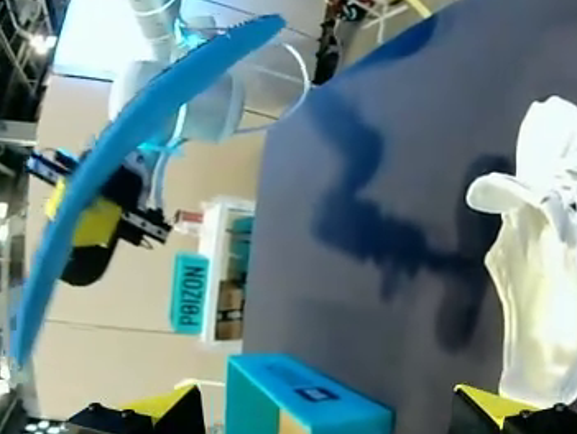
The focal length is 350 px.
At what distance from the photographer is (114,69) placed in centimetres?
174.4

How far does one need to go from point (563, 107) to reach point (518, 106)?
0.11m

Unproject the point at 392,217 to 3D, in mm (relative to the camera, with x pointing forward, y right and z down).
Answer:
(510, 156, 0)

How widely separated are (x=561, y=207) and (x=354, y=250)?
41.6 cm

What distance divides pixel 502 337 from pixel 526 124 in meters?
0.23

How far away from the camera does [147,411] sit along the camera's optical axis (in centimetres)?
7.3

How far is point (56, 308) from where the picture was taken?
6.396 ft

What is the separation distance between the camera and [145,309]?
2227 mm

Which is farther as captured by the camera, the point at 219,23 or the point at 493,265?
the point at 219,23

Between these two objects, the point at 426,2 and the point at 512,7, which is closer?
the point at 512,7

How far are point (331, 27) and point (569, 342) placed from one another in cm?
290.9

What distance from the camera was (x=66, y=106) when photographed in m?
1.76

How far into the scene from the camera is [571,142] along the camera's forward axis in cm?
20.9

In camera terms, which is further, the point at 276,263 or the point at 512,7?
the point at 276,263

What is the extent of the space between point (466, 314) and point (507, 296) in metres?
0.14

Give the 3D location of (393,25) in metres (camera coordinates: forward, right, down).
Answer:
(1.887, 0.616, -1.231)

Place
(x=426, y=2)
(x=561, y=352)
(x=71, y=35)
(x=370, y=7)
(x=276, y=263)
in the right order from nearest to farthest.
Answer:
1. (x=561, y=352)
2. (x=276, y=263)
3. (x=71, y=35)
4. (x=426, y=2)
5. (x=370, y=7)

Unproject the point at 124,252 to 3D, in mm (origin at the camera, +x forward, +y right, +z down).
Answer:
(2142, -1107, 206)

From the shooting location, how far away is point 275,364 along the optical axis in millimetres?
644

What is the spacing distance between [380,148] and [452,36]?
22.8cm

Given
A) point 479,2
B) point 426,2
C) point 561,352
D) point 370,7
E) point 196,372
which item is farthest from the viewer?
point 196,372

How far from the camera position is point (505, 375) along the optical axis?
7.93 inches

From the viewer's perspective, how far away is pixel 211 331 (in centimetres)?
171.2
